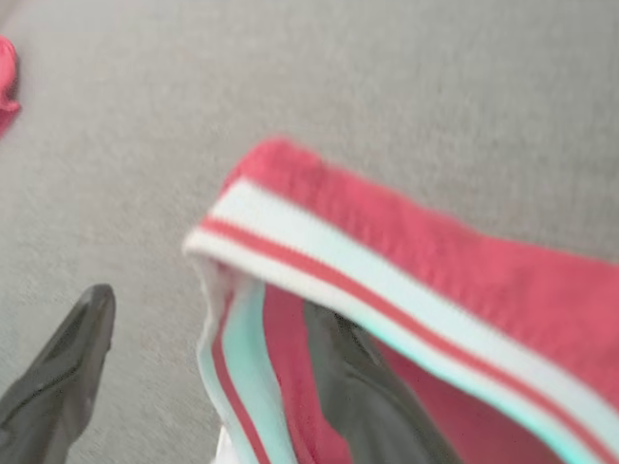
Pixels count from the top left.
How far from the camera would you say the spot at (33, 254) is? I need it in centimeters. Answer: roughly 26.5 centimeters
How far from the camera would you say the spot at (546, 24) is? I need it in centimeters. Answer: roughly 21.0 centimeters
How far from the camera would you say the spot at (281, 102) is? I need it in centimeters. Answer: roughly 24.0 centimeters
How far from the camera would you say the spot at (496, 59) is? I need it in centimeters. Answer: roughly 20.9 centimeters
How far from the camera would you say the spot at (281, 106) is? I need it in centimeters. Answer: roughly 23.9 centimeters
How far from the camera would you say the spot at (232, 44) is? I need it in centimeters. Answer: roughly 27.8 centimeters
